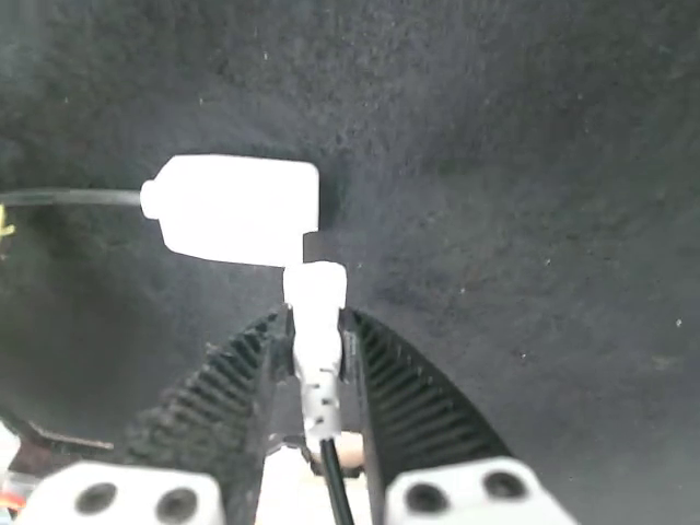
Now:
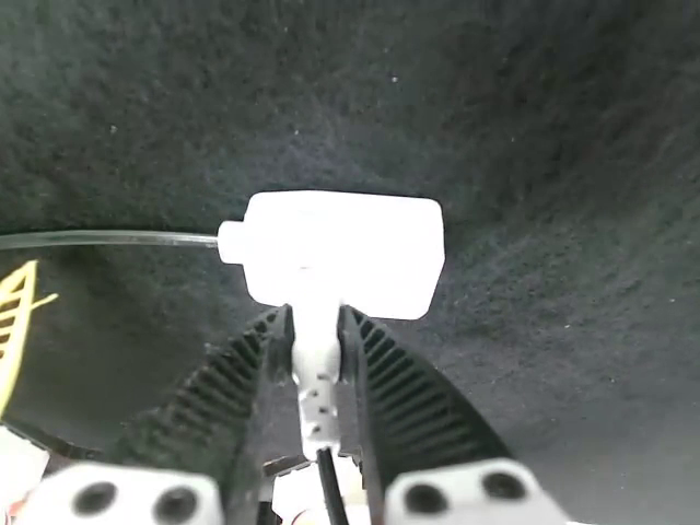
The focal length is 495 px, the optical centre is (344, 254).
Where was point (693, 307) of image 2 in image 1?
[565, 269]
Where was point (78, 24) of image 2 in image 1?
[36, 15]
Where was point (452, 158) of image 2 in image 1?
[323, 121]
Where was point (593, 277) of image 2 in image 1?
[466, 236]
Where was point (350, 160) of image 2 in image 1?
[245, 124]
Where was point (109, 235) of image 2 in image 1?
[64, 195]
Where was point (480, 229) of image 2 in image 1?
[361, 188]
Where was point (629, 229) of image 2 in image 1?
[482, 187]
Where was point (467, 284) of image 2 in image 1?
[363, 245]
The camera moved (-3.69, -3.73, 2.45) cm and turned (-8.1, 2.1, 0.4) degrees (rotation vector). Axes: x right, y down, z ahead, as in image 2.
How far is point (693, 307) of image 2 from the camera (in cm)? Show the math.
Match in image 1: (565, 269)
Lens distortion: small
With the camera's turn undone = (565, 269) rotated by (8.1, -2.1, -0.4) degrees = (545, 198)
Disparity in x = 545 - 693 = -148 px
Pixels from centre = 545 - 344 = 201 px
Depth = (focal length · move right - pixels from centre · move ahead) / disparity = (495 · (-3.69) - 201 · 2.45) / (-148) = (-1826.55 - 492.45) / (-148) = -2319 / (-148) = 15.7 cm
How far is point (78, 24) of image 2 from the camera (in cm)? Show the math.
Match in image 1: (36, 15)
Lens distortion: small
With the camera's turn undone = (36, 15) rotated by (8.1, -2.1, -0.4) degrees = (-20, -83)
Disparity in y = -83 - 24 = -107 px
Pixels from centre = -83 - 254 = -337 px
Depth = (focal length · move down - pixels from centre · move ahead) / disparity = (495 · (-3.73) - (-337) · 2.45) / (-107) = (-1846.35 - (-825.65)) / (-107) = -1020.7 / (-107) = 9.5 cm
